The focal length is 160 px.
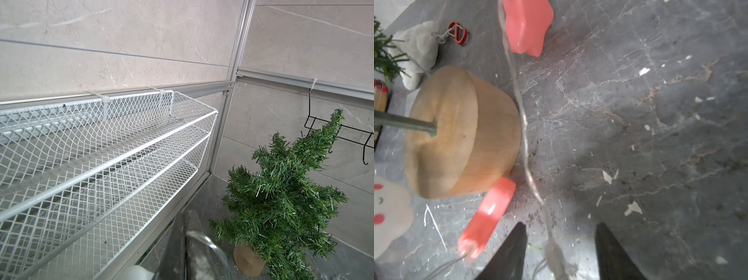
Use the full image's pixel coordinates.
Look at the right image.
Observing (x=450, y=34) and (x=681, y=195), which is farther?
(x=450, y=34)

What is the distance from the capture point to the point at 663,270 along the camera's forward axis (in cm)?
9.2

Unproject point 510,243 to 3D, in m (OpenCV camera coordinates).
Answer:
(-0.024, 0.046, 0.075)

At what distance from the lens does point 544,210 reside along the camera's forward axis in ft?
0.433

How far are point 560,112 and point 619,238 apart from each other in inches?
3.87

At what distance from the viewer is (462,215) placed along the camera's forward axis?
0.576ft

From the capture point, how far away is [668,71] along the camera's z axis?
10.4 centimetres

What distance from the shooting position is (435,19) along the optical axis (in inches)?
10.39

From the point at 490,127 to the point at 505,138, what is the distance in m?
0.017

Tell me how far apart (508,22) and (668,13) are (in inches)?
4.72

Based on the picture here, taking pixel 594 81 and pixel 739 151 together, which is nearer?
pixel 739 151

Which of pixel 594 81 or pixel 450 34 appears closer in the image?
pixel 594 81

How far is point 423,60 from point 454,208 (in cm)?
19.2

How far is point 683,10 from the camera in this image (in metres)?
0.105

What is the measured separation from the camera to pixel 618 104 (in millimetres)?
116

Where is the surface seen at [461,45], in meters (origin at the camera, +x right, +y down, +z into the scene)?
(-0.138, -0.123, 0.219)

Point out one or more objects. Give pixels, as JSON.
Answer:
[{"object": "thin wire", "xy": [525, 135]}]

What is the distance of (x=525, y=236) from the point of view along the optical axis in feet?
0.311
